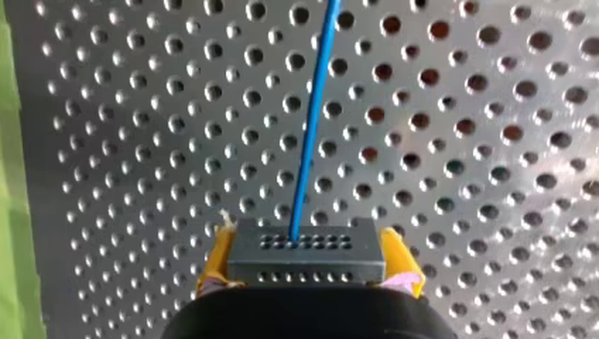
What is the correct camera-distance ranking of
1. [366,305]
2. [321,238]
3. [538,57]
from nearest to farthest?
[366,305]
[321,238]
[538,57]

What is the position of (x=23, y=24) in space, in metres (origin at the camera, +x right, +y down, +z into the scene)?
(-0.143, -0.080, 0.218)

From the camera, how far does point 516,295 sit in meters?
0.220

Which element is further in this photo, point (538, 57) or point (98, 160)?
point (98, 160)

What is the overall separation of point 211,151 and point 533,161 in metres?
0.155

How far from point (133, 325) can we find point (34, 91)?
15.9cm

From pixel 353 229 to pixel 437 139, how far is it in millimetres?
94

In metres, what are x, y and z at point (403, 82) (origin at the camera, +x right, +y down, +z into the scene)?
(0.046, -0.044, 0.191)

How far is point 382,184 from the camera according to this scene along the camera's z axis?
21.1 centimetres

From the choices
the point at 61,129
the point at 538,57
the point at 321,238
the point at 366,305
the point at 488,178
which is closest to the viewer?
the point at 366,305

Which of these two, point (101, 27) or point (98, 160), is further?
point (98, 160)

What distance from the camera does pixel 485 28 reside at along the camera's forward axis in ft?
0.589

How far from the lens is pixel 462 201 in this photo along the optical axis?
0.678 ft

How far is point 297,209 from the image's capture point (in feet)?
0.386

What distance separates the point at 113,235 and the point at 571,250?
250 millimetres

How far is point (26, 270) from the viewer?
0.943 feet

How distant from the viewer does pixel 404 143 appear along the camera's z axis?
20.1 cm

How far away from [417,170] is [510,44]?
0.217 feet

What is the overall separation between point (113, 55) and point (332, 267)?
169 millimetres

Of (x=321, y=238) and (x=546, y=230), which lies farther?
(x=546, y=230)

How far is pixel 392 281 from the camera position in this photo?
0.376 ft

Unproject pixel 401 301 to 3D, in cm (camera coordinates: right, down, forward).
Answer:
(1.9, 2.3, 8.3)

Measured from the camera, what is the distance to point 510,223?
0.206 m
